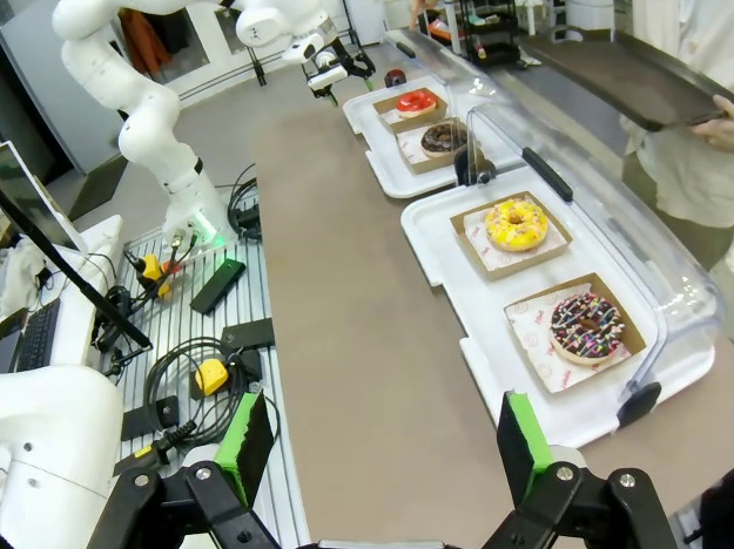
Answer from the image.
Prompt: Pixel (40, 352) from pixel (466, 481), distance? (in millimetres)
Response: Around 1024 millimeters

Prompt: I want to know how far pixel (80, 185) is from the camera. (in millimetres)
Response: Around 3577 millimeters

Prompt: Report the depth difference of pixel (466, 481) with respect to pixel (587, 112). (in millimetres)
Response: Around -1928 millimeters

